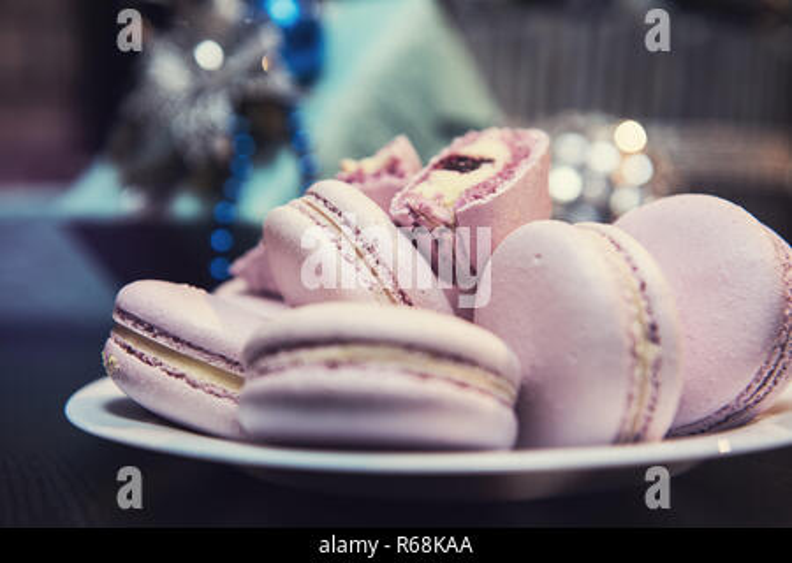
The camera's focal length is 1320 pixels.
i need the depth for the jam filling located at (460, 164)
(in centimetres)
28.9
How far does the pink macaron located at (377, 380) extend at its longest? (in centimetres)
4.3
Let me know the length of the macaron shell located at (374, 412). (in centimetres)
4.3
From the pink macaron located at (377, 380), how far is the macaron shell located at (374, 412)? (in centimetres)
0.5
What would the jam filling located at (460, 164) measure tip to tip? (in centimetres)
1.3
